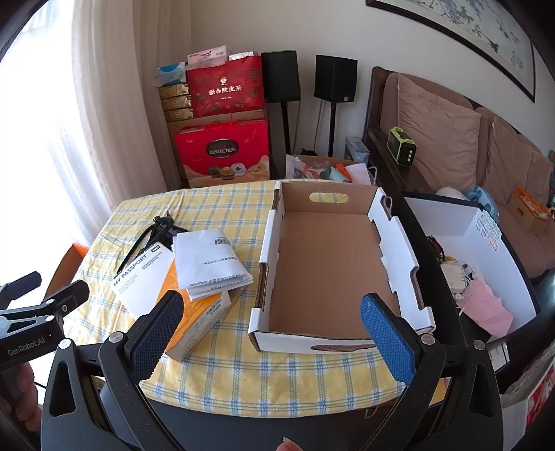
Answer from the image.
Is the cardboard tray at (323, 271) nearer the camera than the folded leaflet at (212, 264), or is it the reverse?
folded leaflet

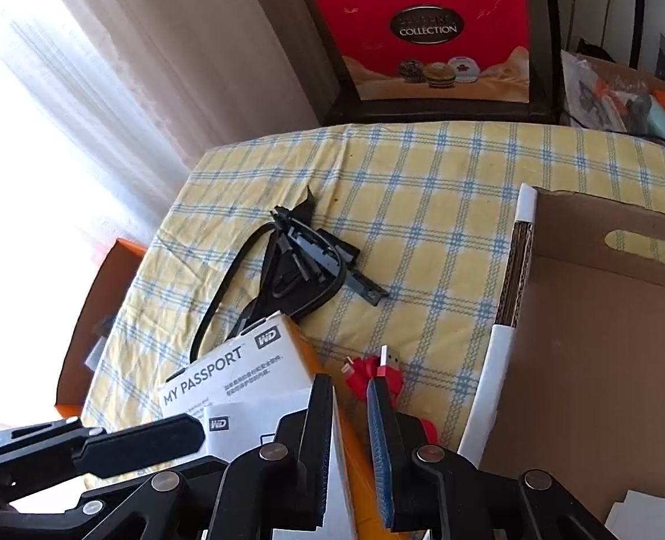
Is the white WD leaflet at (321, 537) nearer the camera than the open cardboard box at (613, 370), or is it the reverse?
white WD leaflet

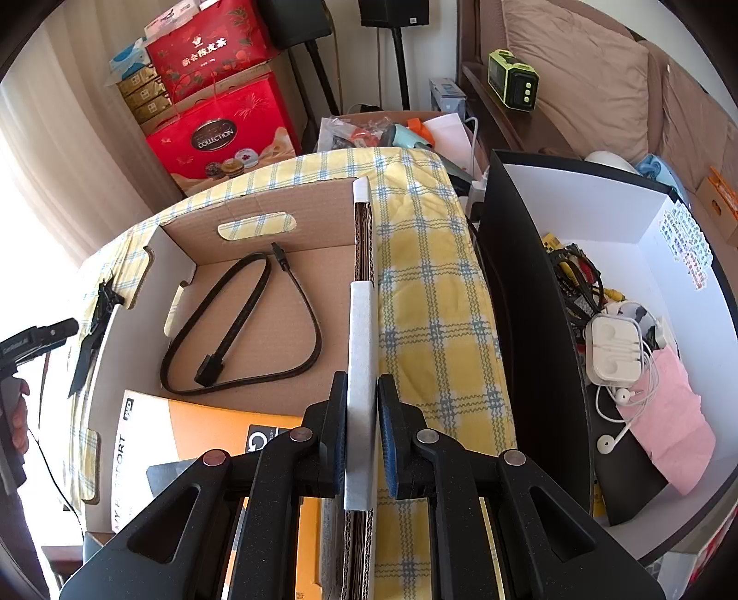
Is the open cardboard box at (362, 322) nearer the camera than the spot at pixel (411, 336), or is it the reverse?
open cardboard box at (362, 322)

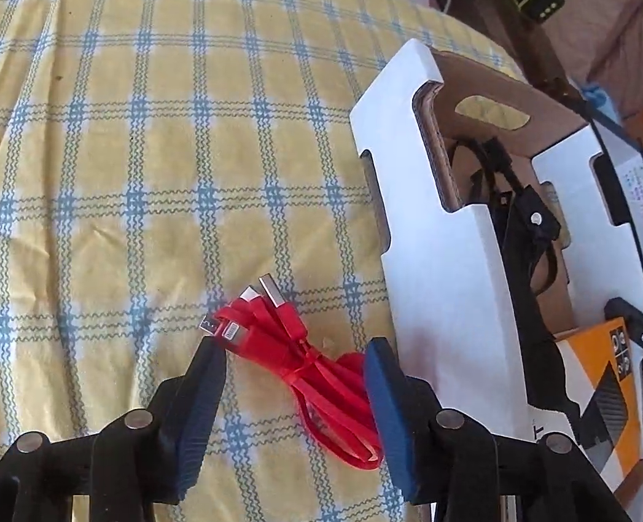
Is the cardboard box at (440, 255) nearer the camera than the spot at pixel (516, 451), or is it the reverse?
spot at pixel (516, 451)

